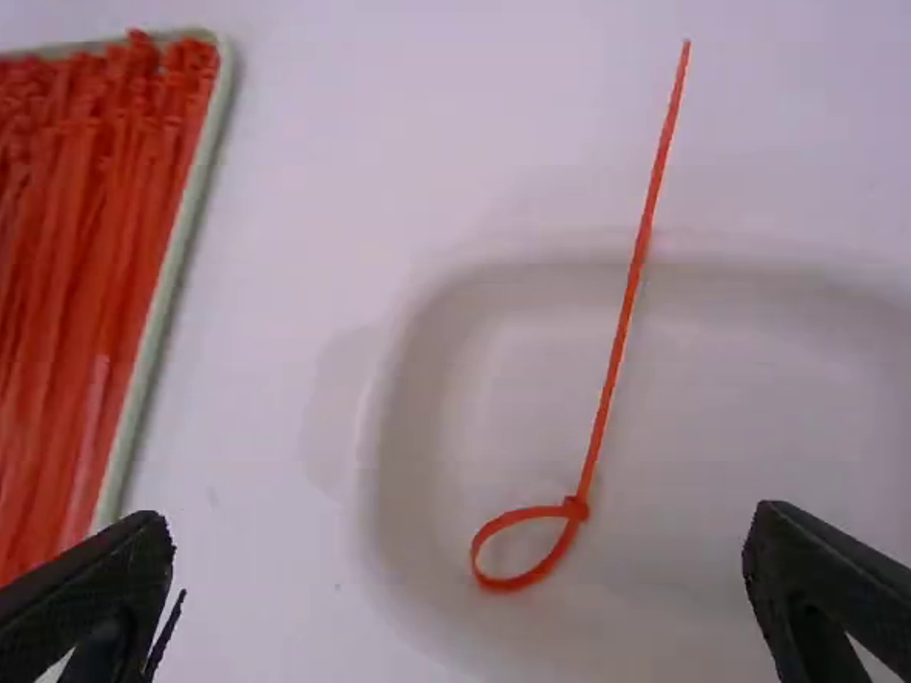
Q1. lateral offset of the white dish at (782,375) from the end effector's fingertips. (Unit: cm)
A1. Centering the tool tip on the white dish at (782,375) calls for a sideways translation of 11.2 centimeters right.

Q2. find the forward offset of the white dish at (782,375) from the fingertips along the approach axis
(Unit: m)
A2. In the gripper's forward direction, the gap from the tips to the white dish at (782,375) measures 0.111 meters.

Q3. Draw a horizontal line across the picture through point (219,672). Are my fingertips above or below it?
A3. The fingertips appear above point (219,672) in the picture.

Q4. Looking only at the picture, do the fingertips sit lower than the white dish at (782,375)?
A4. Yes.

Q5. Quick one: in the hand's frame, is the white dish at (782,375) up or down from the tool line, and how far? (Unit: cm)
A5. For the arm to point straight at the white dish at (782,375), its up/down shift in the gripper frame is 3.6 centimeters down.

